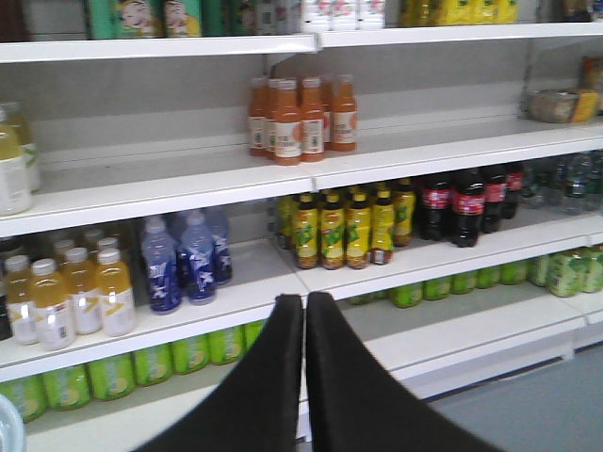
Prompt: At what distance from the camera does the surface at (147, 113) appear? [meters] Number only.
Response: 1.181

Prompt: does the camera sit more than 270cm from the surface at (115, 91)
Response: no

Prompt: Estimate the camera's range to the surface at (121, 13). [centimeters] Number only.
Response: 85.5

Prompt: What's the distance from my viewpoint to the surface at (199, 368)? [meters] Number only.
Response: 1.269

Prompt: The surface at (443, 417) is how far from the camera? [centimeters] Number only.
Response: 6.6

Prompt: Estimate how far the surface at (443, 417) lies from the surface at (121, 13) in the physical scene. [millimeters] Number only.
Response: 945

